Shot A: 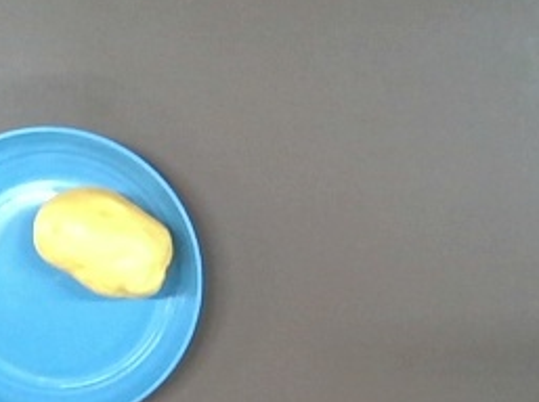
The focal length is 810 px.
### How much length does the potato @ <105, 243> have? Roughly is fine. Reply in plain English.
The estimate for the length of the potato @ <105, 243> is 90 mm.

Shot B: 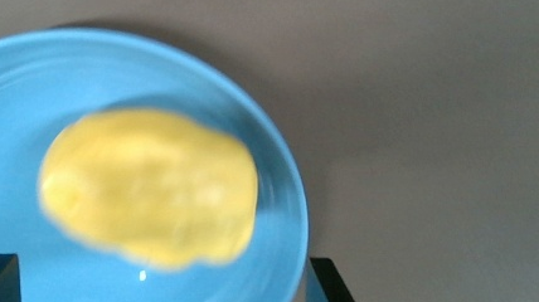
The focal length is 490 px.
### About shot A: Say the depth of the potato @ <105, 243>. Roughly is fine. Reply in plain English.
The distance from the camera to the potato @ <105, 243> comes out to 502 mm.

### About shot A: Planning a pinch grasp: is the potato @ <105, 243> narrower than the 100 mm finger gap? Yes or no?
yes

